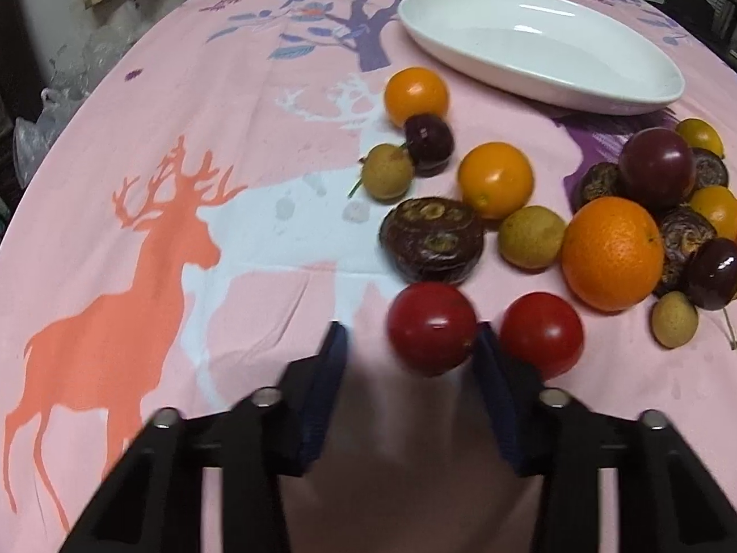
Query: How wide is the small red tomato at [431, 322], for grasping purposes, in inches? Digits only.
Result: 1.1
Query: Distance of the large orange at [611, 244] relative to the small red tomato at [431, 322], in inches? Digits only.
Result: 2.7
